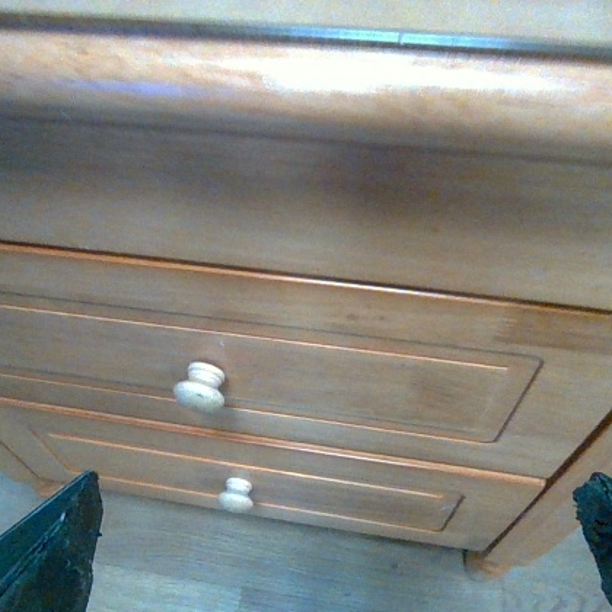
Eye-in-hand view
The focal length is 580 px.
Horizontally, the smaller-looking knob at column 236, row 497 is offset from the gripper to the left.
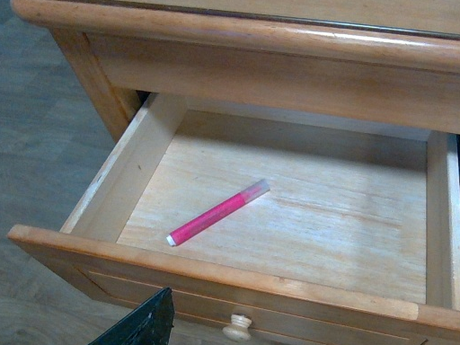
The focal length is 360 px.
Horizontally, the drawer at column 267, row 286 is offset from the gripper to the left.
